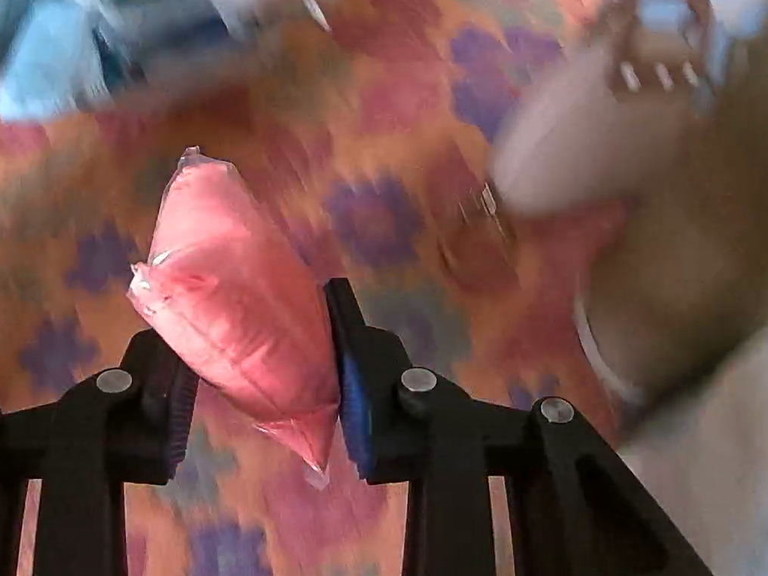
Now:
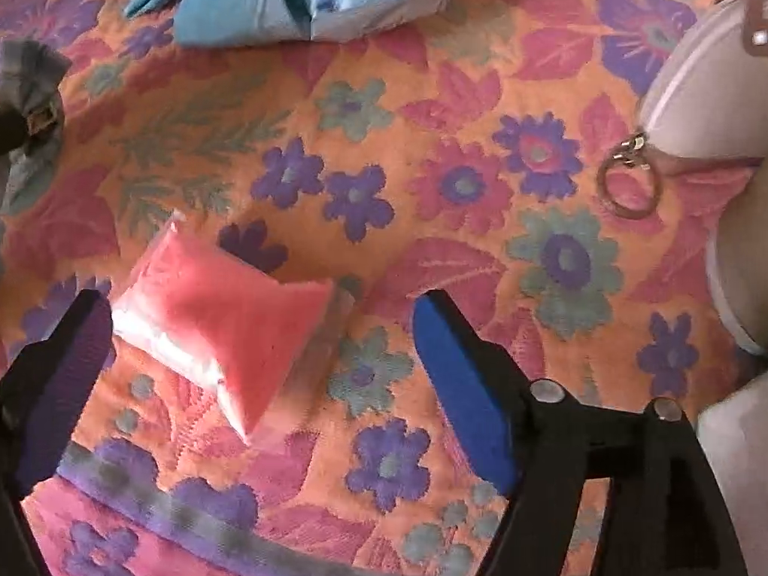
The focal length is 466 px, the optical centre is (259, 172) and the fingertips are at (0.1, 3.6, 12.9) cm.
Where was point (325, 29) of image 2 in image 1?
[139, 98]
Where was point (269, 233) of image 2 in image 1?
[82, 326]
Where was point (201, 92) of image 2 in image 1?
[20, 170]
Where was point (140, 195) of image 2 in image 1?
out of view
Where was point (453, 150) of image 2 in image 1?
[278, 222]
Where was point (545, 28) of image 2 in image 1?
[389, 77]
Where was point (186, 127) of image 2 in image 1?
[4, 210]
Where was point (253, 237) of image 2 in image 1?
[66, 332]
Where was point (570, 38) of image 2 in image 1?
[416, 84]
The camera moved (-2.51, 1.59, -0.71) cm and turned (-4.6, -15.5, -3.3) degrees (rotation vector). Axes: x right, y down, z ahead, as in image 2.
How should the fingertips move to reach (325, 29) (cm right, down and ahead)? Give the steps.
Same point in image 1: (139, 98)
Lens distortion: too large to triangulate
Depth ≈ 17.1 cm
Right of the camera ≈ 2.5 cm
Down from the camera ≈ -5.5 cm
From the fingertips = (right, down, depth) - fingertips = (2.5, -5.5, 17.1) - (0.1, 3.6, 12.9) = (2.4, -9.1, 4.2) cm
Is that point where the fingertips would close? no
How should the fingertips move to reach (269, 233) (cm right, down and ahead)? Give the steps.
Same point in image 1: (82, 326)
Lens distortion: too large to triangulate
Depth ≈ 16.9 cm
Right of the camera = (x - centre x) · depth / focal length = (269 - 259) · 16.9 / 466 = 0.4 cm
Down from the camera = (y - centre y) · depth / focal length = (233 - 172) · 16.9 / 466 = 2.2 cm
From the fingertips = (right, down, depth) - fingertips = (0.4, 2.2, 16.9) - (0.1, 3.6, 12.9) = (0.3, -1.4, 4.0) cm
Is that point where the fingertips would close? no
